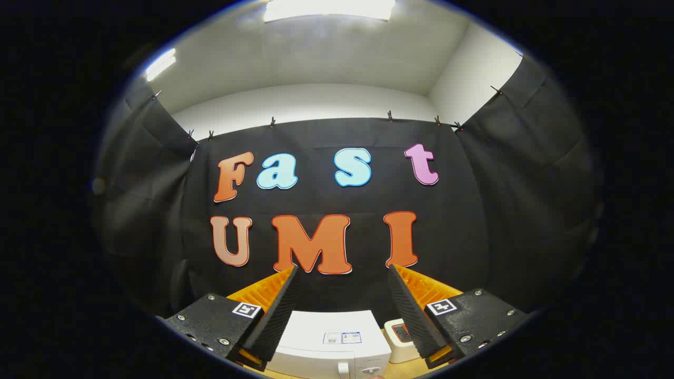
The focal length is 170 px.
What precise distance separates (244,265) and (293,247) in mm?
286

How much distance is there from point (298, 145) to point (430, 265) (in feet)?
3.088

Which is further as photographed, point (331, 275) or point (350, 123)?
point (350, 123)

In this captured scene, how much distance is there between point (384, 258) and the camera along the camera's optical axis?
655 millimetres

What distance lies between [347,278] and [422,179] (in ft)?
2.036

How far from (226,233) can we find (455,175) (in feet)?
4.098

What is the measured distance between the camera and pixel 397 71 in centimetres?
181.8

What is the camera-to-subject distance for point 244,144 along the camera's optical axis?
907 millimetres

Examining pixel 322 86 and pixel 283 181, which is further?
pixel 322 86

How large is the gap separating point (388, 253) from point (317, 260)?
0.977 ft

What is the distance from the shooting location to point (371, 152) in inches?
32.74

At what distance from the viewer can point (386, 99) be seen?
84.54 inches

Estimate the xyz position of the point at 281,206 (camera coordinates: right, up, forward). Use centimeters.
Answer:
(-27.5, -5.0, 75.2)

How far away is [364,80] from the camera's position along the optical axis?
6.996ft

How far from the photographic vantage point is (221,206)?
2.517 feet

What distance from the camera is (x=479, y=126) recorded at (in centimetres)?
73.2

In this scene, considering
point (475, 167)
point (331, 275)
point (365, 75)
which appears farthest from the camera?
point (365, 75)

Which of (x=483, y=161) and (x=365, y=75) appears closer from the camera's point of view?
(x=483, y=161)

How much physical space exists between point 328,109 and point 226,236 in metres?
2.085

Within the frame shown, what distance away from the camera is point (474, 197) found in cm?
72.9

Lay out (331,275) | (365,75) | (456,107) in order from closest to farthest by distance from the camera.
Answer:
(331,275)
(456,107)
(365,75)

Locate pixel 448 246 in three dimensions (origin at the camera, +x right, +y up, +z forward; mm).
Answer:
(490, -262, 655)

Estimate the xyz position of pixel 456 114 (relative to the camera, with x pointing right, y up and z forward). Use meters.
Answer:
(1.520, 1.251, 1.663)
